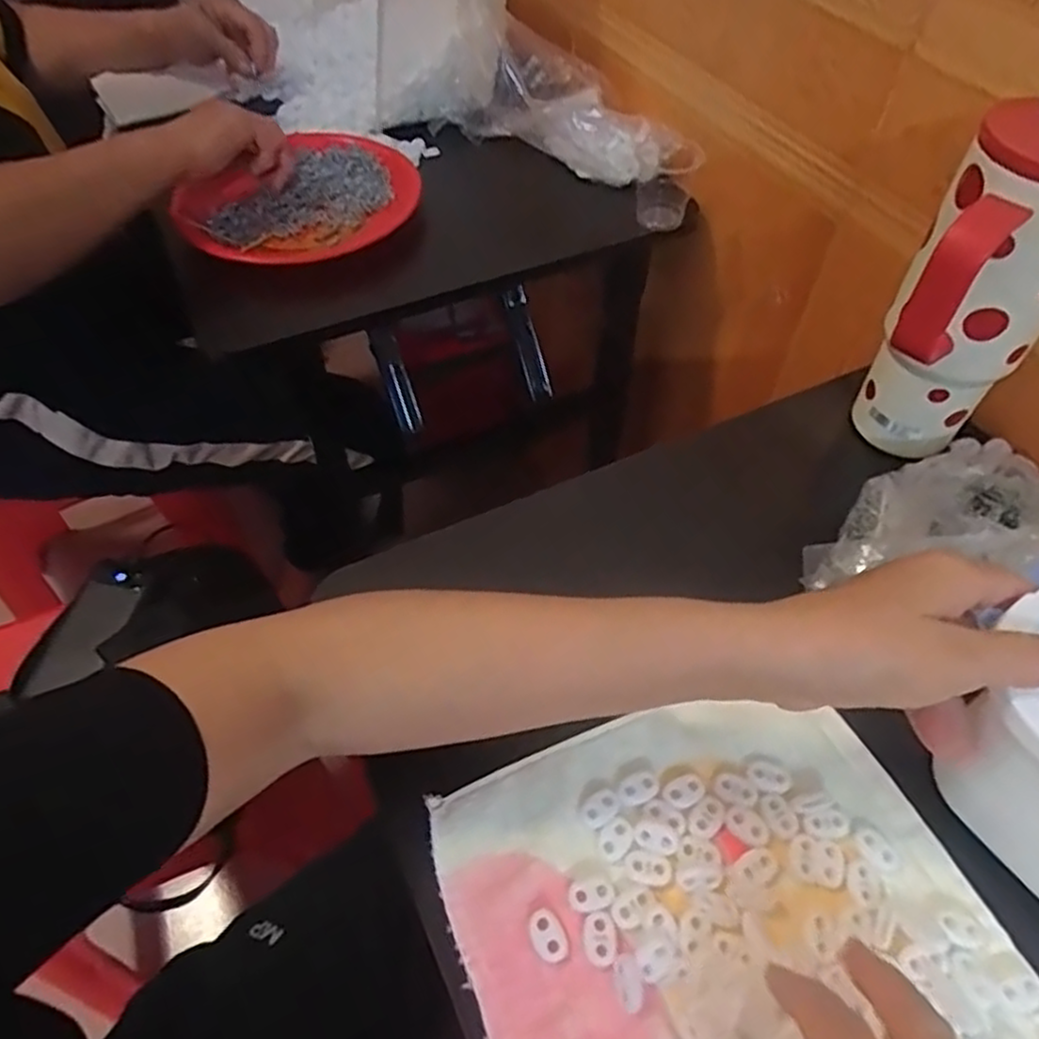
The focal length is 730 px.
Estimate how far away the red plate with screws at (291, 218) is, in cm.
71.3
